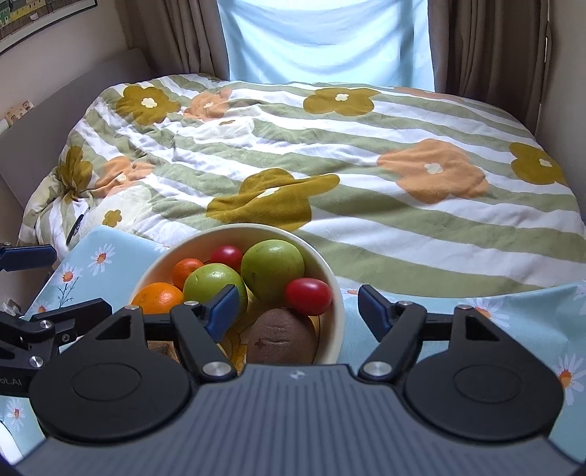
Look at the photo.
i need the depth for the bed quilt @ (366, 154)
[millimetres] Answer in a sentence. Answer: The camera sees the bed quilt @ (366, 154) at a depth of 690 millimetres.
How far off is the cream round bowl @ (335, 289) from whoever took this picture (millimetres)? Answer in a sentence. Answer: The range from the camera to the cream round bowl @ (335, 289) is 206 millimetres.
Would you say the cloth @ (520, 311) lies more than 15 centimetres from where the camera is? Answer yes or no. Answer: Yes
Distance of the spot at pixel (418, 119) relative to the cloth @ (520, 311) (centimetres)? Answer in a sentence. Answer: As the crow flies, the cloth @ (520, 311) to the spot at pixel (418, 119) is 73.2 centimetres.
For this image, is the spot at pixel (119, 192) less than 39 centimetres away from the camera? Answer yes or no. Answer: No
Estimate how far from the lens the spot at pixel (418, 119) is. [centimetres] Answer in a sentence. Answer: In this image, the depth of the spot at pixel (418, 119) is roughly 76.9 centimetres.
